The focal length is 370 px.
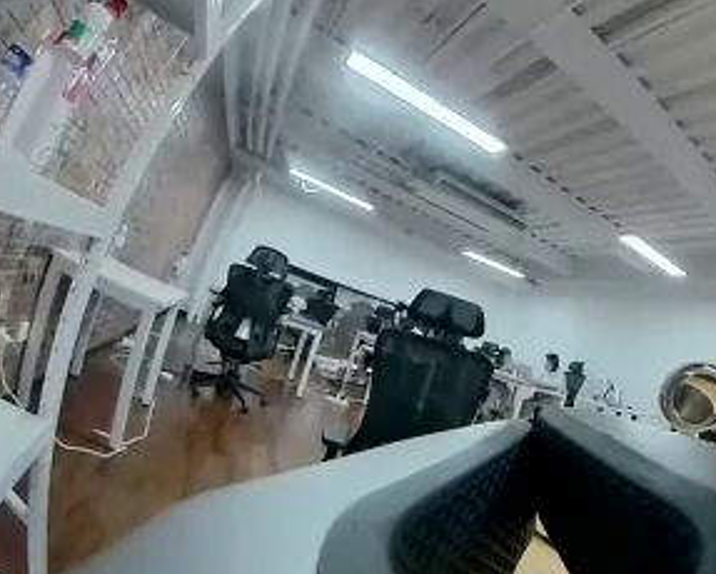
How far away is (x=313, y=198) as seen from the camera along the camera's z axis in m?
5.155

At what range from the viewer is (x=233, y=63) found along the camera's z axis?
2.987m

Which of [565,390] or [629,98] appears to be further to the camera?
[565,390]

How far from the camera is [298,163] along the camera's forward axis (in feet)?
15.944

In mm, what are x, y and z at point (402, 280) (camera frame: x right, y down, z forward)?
(589, -80, 5218)

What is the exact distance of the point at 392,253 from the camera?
518.7 cm

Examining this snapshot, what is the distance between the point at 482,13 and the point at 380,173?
9.157 ft

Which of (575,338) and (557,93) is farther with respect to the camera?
(575,338)

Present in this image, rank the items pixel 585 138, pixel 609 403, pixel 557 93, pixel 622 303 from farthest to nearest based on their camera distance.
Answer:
pixel 622 303 → pixel 609 403 → pixel 585 138 → pixel 557 93

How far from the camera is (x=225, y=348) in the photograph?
308.2 centimetres

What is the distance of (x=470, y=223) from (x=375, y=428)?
12.609ft

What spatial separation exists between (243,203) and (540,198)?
368.6cm

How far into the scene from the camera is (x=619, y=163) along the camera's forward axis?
261.5 cm

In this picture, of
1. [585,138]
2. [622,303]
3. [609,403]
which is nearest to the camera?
[585,138]

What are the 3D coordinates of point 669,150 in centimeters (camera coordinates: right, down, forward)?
(208.4, -94.5, 187.2)

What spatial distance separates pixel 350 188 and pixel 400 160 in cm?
80.2

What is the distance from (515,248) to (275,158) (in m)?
3.395

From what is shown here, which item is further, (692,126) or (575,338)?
(575,338)

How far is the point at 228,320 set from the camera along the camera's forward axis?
3.145 m

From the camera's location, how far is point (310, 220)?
5.150 meters

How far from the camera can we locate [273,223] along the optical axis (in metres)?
5.116

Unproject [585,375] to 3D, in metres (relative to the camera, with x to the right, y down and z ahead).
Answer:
(3.019, 1.361, 4.594)

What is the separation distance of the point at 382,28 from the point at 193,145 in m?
1.909
